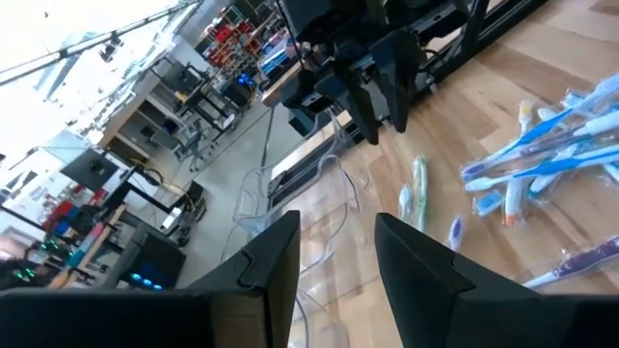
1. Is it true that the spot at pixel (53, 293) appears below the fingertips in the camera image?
Yes.
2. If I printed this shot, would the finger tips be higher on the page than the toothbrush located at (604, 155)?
No.
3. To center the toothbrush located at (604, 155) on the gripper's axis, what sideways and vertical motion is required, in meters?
Right by 0.255m and down by 0.022m.
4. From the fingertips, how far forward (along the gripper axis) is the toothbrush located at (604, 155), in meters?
0.175m.
